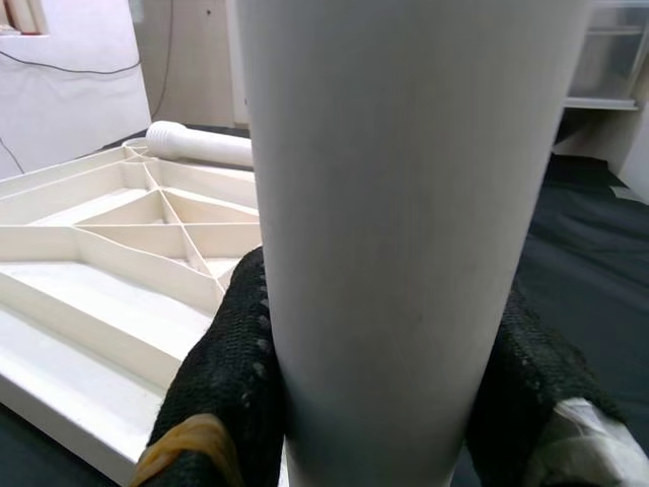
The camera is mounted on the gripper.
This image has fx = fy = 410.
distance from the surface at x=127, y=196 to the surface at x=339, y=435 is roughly 19.4in
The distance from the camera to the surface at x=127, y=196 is 19.2in.
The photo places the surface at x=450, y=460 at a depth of 2.7in.
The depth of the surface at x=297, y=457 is 2.8in.
